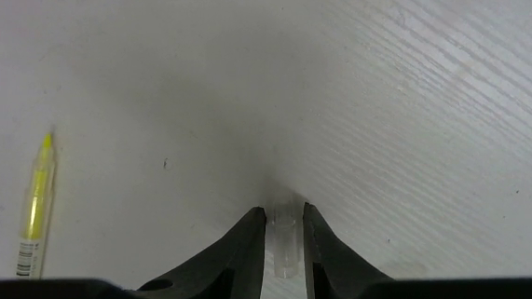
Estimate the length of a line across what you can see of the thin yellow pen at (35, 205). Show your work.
Real size ≈ 1.0 cm
Opposite edges: (27, 204), (51, 207)
Size in the image = √((51 − 27)² + (207 − 204)²) = 24 px
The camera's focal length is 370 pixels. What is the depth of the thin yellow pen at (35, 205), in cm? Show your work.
Distance from the camera = focal length × real size / size in the image = 370 × 1.0 / 24 = 15.4 cm
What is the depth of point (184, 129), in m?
0.144
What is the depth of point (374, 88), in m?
0.136
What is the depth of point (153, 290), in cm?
6.9
